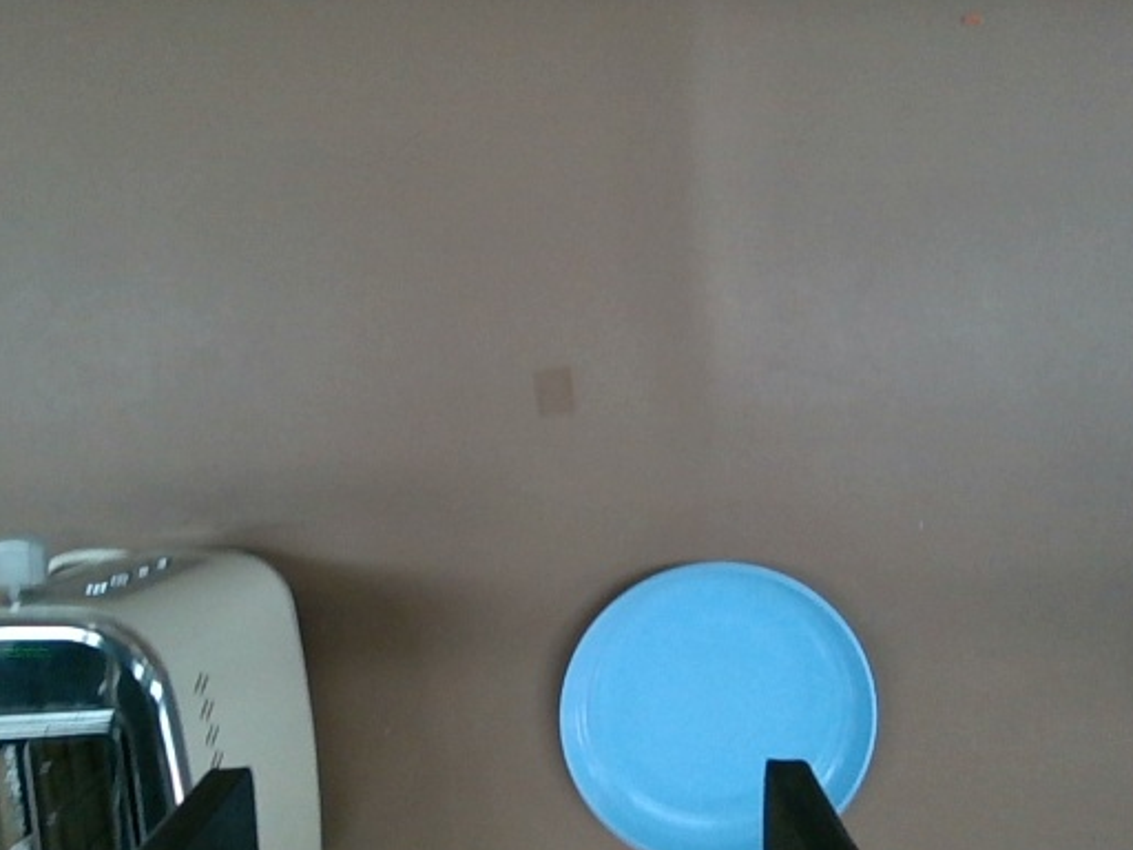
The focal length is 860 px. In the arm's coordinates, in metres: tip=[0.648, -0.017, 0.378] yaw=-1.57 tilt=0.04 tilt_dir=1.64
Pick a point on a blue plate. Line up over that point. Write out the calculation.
Blue plate: pixel (720, 669)
Spot straight below the gripper: (578, 501)
Gap right in the picture ≈ 0.089 m
Gap up in the picture ≈ -0.109 m
Picture right, in the arm's axes = (cos(yaw), sin(yaw)) = (cos(-1.57), sin(-1.57)) = (0.001, -1.000)
Picture up, in the arm's axes = (-sin(yaw), cos(yaw)) = (1.000, 0.001)
Move = gap right × picture right + gap up × picture up = 0.089 × (0.001, -1.000) + (-0.109) × (1.000, 0.001) = (-0.109, -0.089) m
Goal = tip + move = (0.648, -0.017) + (-0.109, -0.089) = (0.539, -0.106) m
Length of the move = √((-0.109)² + (-0.089)²) = 0.141 m
Lined up before moving (within 0.02 m)? 0.141 ≥ 0.02, so no
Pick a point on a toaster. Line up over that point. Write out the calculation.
Toaster: pixel (133, 671)
Spot straight below the gripper: (578, 501)
Gap right in the picture ≈ -0.193 m
Gap up in the picture ≈ -0.049 m
Picture right, in the arm's axes = (cos(yaw), sin(yaw)) = (cos(-1.57), sin(-1.57)) = (0.001, -1.000)
Picture up, in the arm's axes = (-sin(yaw), cos(yaw)) = (1.000, 0.001)
Move = gap right × picture right + gap up × picture up = -0.193 × (0.001, -1.000) + (-0.049) × (1.000, 0.001) = (-0.049, 0.193) m
Goal = tip + move = (0.648, -0.017) + (-0.049, 0.193) = (0.599, 0.176) m
Length of the move = √((-0.049)² + 0.193²) = 0.199 m
Lined up before moving (within 0.02 m)? 0.199 ≥ 0.02, so no
